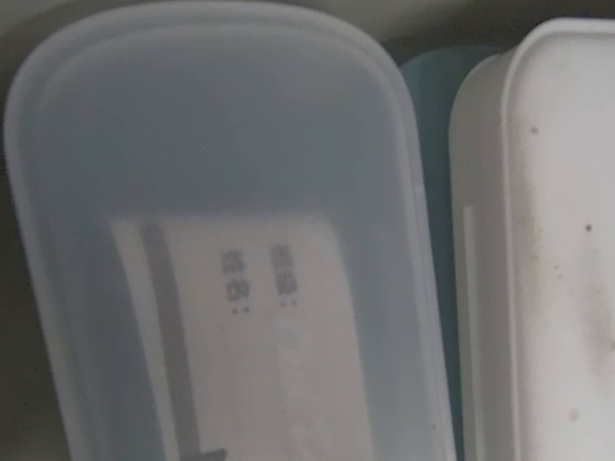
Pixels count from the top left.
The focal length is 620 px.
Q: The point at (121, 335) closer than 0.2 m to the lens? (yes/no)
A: Yes.
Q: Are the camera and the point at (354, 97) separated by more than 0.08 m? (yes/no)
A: Yes.
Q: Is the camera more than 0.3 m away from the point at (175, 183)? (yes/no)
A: No.
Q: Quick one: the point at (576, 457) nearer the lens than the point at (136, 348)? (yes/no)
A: No.
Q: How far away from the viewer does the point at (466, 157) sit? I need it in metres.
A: 0.139
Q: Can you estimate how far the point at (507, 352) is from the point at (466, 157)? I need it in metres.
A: 0.040
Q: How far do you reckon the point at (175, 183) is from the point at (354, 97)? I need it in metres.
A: 0.041
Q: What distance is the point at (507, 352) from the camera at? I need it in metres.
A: 0.136
